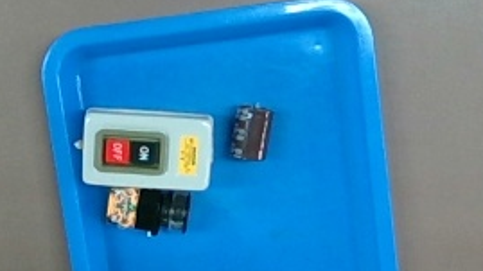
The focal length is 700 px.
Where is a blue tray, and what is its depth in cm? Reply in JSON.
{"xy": [284, 261], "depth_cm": 59.3}
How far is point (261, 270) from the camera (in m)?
0.593
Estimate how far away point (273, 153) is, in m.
0.581
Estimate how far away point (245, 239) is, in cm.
59.0
